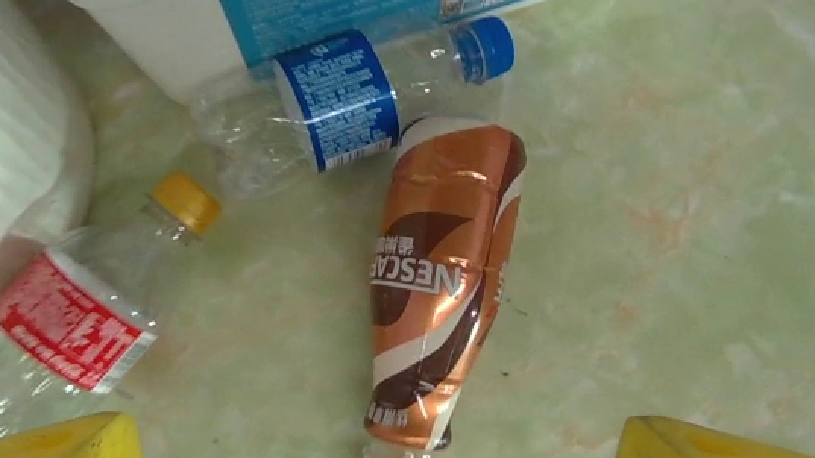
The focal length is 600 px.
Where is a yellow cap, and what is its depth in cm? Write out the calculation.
Position in the image: (179, 194)
Opposite edges: (162, 179), (211, 222)
Size in the image = √((211 - 162)² + (222 - 179)²) = 65 px
Real size ≈ 2.9 cm
Depth = focal length × real size / size in the image = 600 × 2.9 / 65 = 26.8 cm
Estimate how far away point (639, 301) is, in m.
0.288
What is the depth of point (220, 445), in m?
0.273
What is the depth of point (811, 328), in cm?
28.2
